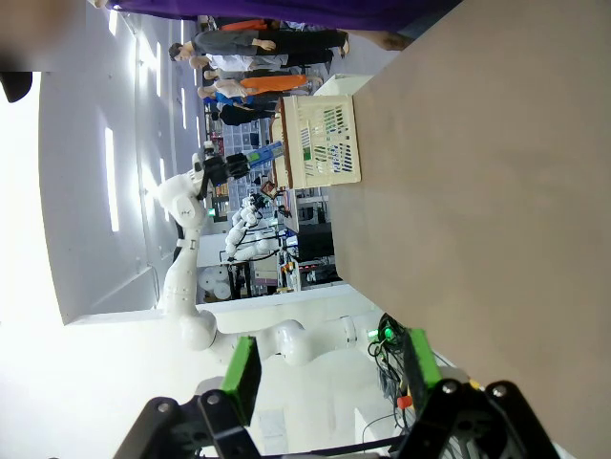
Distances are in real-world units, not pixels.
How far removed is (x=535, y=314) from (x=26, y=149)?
234.9 cm

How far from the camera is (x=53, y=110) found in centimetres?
173.7

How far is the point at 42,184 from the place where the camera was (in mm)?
1644

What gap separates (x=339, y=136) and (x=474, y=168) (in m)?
0.480

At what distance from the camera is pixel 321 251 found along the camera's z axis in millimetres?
3124

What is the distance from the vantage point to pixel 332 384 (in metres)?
1.999

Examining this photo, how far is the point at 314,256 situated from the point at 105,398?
208.4cm

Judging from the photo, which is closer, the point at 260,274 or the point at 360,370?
the point at 360,370

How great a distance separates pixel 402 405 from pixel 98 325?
1.737m

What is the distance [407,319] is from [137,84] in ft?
12.783

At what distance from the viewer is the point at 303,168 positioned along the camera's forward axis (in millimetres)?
866

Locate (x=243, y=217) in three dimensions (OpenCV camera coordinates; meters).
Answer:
(-0.482, -0.197, 2.979)

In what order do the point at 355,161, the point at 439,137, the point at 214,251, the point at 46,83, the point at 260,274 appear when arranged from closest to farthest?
the point at 439,137, the point at 355,161, the point at 46,83, the point at 260,274, the point at 214,251

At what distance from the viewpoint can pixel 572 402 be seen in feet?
0.896

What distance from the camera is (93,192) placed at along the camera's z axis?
7.714 ft

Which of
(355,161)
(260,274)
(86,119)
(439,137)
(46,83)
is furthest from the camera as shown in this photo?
(260,274)

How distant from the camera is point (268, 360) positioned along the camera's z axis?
1.926 metres

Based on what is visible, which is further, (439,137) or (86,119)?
(86,119)

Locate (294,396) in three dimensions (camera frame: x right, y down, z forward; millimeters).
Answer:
(-31, 948, 1977)

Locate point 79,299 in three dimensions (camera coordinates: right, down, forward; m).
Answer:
(-1.476, 0.398, 1.997)

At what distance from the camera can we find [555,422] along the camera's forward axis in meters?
0.297

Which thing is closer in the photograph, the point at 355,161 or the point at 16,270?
the point at 355,161

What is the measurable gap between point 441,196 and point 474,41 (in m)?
0.254
